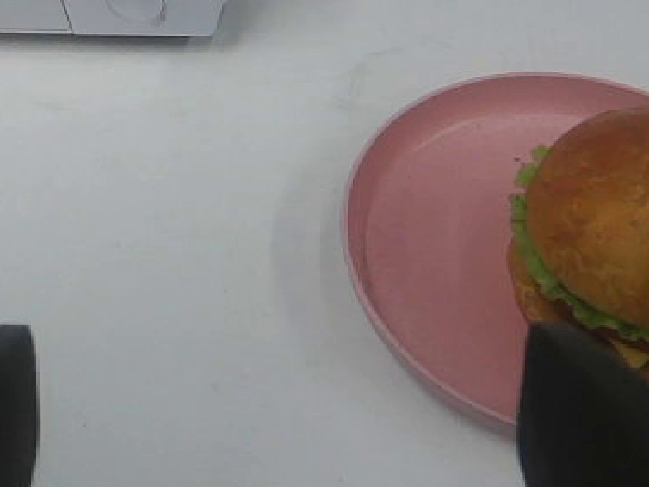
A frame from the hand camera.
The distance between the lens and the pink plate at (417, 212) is 45.0 cm.
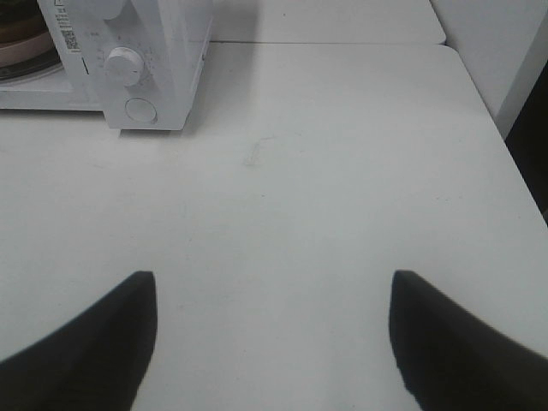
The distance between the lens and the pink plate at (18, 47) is 53.4 cm.
